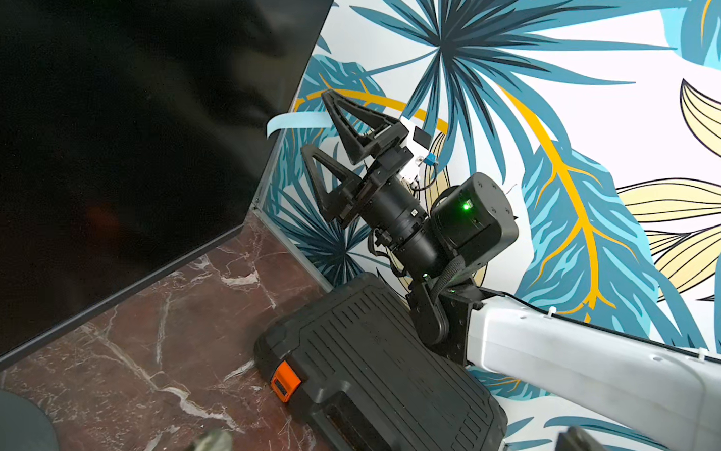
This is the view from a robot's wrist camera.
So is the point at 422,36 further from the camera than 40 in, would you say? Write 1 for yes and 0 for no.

0

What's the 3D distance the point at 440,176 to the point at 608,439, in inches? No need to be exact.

About 19 in, straight-line.

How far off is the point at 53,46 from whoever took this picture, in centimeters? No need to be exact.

Roughly 17 cm from the viewpoint.

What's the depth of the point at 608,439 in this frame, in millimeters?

Estimated at 491 mm.

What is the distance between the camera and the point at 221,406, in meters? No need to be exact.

The depth is 0.46 m.

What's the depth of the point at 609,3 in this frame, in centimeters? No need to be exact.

Close to 40 cm.

